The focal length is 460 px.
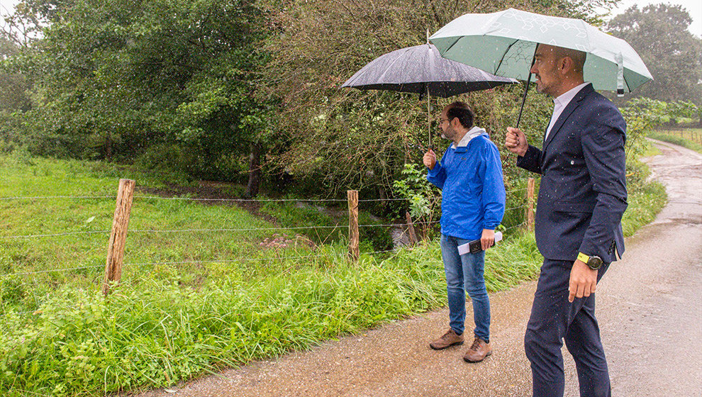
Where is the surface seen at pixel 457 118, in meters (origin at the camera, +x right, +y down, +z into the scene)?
(0.82, -0.62, 3.55)

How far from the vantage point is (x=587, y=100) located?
227cm

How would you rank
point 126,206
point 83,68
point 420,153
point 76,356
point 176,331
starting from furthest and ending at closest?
1. point 83,68
2. point 420,153
3. point 126,206
4. point 176,331
5. point 76,356

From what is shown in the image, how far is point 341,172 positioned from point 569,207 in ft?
24.2

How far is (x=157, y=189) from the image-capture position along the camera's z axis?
53.6 ft

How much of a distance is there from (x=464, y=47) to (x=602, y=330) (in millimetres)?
3034

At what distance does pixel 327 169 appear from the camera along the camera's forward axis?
990 cm

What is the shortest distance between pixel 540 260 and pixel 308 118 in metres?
5.18

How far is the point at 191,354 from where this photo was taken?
3469 mm

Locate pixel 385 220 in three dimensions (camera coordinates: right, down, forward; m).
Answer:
(0.92, 0.60, 12.35)

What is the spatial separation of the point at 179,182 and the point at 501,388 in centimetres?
1691

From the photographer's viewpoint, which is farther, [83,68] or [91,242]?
[83,68]

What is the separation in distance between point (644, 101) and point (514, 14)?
13.1 meters

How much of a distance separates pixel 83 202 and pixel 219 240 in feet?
17.2

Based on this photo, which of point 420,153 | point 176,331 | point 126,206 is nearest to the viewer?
point 176,331

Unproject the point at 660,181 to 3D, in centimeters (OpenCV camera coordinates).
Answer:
(1430, -80, 2122)

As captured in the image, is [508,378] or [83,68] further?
[83,68]

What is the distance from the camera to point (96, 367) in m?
3.12

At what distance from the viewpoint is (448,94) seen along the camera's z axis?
14.6ft

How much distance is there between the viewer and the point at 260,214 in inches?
534

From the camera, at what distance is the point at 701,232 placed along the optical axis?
421 inches

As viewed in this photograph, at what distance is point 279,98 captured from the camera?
1168 centimetres

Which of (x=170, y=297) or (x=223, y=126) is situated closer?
(x=170, y=297)
